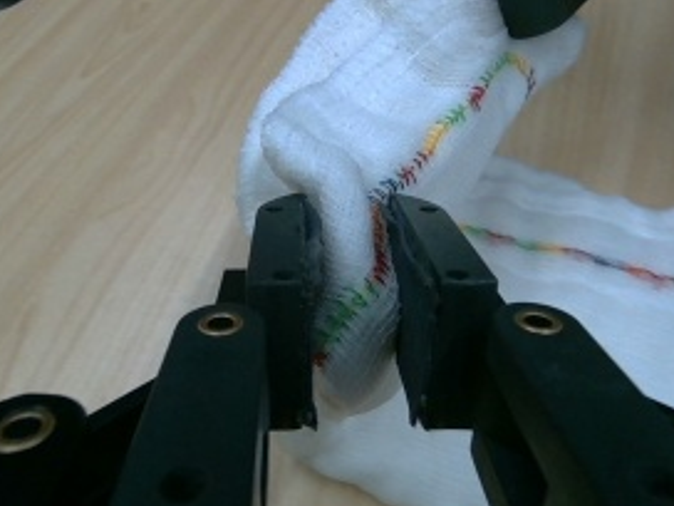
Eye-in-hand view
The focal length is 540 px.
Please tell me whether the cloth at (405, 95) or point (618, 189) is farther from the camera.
point (618, 189)

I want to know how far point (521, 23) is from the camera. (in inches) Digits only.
5.1

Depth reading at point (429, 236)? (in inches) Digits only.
3.5

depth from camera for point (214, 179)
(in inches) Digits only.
9.1

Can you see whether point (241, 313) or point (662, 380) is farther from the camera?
point (662, 380)

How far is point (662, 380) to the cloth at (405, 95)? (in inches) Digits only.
5.3

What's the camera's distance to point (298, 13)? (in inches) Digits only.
11.5

